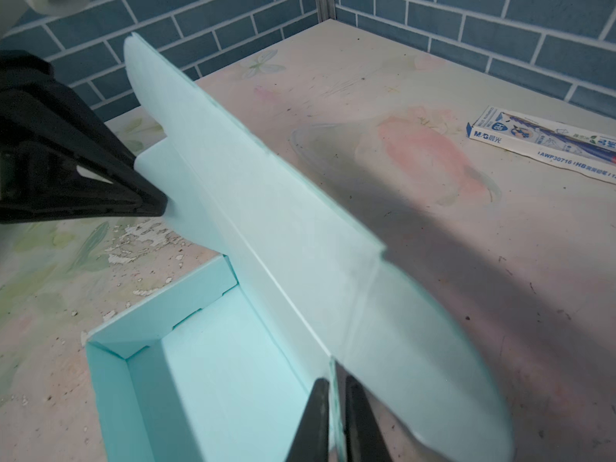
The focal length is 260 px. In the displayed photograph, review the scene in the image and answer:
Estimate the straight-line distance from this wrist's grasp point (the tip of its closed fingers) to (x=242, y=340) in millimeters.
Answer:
146

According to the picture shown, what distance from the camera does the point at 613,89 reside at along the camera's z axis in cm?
29.2

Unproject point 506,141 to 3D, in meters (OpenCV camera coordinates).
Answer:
(0.226, -0.095, 0.278)

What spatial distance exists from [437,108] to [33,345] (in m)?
0.522

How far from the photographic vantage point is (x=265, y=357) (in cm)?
20.7

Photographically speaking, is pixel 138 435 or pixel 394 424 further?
pixel 138 435

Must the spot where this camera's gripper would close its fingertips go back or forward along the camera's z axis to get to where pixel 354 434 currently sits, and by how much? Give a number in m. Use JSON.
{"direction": "back", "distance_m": 0.027}

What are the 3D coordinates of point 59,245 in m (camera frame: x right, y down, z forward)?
(-0.302, 0.017, 0.350)

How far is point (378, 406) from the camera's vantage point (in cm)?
17.5

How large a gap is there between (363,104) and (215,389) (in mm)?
384

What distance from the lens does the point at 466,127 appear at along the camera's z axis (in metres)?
0.322

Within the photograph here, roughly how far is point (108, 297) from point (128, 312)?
3.81 inches

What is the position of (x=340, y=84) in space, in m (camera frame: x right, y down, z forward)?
(0.057, -0.229, 0.445)

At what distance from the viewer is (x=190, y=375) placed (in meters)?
0.213

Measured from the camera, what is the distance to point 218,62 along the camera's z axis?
62.8cm

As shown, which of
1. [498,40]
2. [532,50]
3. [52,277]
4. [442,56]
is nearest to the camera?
[52,277]

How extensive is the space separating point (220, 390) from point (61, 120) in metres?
0.185

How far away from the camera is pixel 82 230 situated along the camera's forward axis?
35.7 centimetres

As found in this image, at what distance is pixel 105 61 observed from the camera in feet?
1.757

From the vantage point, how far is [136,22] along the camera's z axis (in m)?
0.526

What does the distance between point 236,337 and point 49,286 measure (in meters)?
0.242

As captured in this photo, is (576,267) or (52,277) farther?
(52,277)

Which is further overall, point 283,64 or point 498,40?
point 283,64

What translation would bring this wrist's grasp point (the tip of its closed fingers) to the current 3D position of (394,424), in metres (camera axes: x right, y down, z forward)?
(0.051, 0.068, 0.074)

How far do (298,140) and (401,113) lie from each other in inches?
5.98

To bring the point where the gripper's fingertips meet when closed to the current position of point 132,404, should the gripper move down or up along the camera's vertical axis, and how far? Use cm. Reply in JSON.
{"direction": "down", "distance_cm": 6.8}

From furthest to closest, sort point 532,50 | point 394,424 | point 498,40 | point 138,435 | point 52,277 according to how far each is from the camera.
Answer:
point 498,40 → point 532,50 → point 52,277 → point 138,435 → point 394,424
